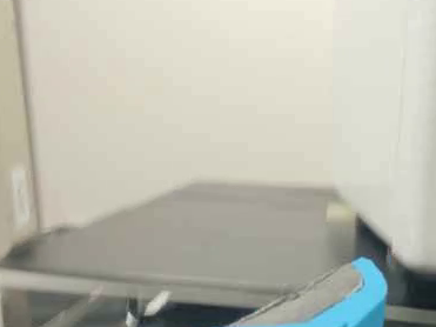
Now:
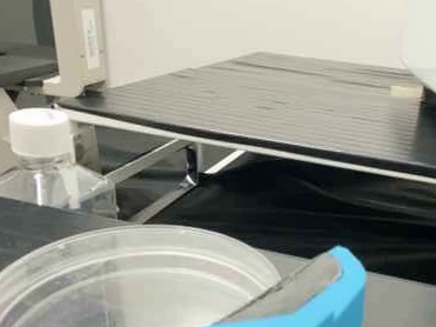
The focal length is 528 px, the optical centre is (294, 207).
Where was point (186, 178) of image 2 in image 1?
[124, 323]
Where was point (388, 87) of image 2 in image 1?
[323, 209]
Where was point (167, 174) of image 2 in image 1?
[102, 320]
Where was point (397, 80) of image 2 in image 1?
[331, 201]
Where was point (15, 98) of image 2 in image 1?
out of view
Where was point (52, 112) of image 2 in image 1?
out of view
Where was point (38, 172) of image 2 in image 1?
out of view
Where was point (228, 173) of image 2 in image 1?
[171, 307]
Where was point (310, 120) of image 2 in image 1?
[251, 254]
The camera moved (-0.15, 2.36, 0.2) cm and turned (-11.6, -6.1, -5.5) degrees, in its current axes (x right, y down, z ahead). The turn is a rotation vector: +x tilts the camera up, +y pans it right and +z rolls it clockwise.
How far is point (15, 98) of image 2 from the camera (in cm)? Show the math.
In image 1: out of view, so can't triangulate
Depth ~ 49.2 cm
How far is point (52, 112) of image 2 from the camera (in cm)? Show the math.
In image 1: out of view, so can't triangulate
Depth ~ 39.8 cm
